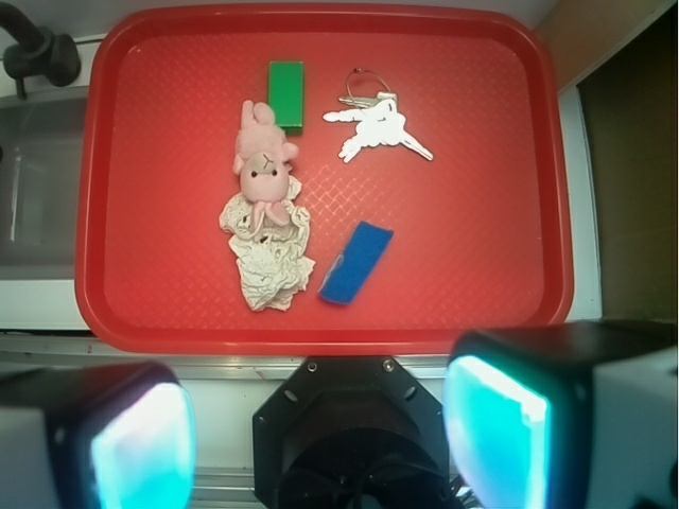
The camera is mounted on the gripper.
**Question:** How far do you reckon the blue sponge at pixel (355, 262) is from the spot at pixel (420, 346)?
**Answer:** About 9 centimetres

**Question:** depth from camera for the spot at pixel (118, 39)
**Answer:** About 31 centimetres

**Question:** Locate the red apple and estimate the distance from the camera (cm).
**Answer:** Red apple not found

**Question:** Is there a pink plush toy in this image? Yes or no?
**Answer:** Yes

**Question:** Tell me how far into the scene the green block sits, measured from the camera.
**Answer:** About 30 centimetres

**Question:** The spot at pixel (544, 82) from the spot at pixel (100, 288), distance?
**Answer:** About 44 centimetres

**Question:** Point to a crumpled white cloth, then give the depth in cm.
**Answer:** (267, 253), 29 centimetres

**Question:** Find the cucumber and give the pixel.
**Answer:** No cucumber in view

